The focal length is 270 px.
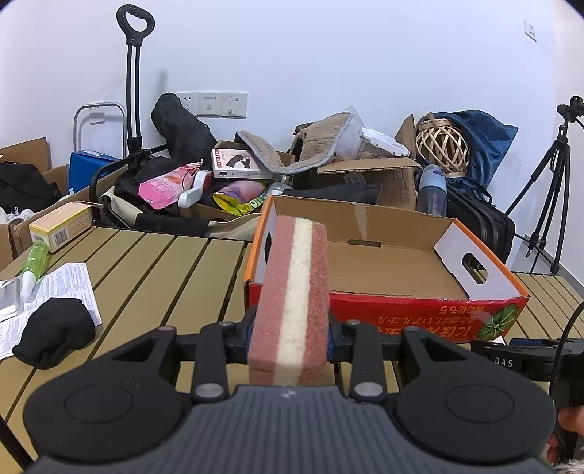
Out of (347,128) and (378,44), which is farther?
(378,44)

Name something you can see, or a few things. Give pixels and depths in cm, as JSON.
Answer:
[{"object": "pink-and-white sponge", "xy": [292, 292], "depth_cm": 11.5}]

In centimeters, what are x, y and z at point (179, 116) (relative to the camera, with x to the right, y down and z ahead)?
(-34.8, -40.3, 74.5)

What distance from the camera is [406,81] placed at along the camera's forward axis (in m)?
0.752

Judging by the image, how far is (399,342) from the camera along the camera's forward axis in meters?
0.089

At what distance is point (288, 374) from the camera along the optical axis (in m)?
0.089

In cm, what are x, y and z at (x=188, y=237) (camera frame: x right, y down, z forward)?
(-16.4, -1.1, 42.0)

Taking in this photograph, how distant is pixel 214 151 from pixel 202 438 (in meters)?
0.616

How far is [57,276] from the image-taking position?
276 millimetres

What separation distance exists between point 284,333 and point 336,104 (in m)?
0.887

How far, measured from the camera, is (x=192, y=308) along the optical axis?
281mm

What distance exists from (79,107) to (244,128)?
2.449 feet

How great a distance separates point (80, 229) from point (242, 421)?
0.499m

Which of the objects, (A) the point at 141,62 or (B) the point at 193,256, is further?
(A) the point at 141,62

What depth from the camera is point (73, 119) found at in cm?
78.6

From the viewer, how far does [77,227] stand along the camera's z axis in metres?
0.374

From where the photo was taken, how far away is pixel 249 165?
571 mm

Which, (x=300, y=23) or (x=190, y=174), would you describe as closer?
(x=190, y=174)
